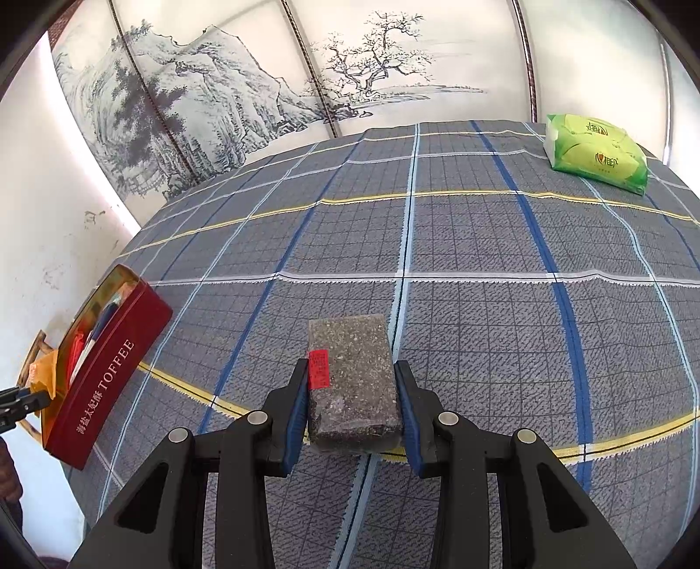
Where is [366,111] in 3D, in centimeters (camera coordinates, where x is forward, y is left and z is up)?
(53.3, -3.9, 44.1)

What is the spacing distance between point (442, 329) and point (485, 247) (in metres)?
0.076

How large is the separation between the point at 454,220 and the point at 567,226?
0.332 ft

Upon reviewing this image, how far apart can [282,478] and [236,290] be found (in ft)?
0.535

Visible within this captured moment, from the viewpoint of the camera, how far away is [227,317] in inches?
8.00

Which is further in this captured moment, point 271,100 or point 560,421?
point 271,100

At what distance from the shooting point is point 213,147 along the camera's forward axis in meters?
0.647

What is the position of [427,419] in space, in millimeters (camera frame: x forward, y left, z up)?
(79, -25, -40)

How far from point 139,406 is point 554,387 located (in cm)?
29.4

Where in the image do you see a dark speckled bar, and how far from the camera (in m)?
(355,377), 0.105 m

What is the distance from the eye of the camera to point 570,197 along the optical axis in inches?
7.23

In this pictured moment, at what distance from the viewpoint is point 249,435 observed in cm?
6.7

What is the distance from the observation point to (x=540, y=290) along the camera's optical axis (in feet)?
0.450

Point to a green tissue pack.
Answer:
[595,151]

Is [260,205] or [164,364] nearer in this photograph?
[164,364]

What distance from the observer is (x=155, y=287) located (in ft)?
0.965

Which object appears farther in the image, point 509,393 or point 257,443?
point 509,393

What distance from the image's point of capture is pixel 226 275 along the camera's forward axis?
0.246 meters

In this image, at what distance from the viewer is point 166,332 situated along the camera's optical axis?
0.219 m
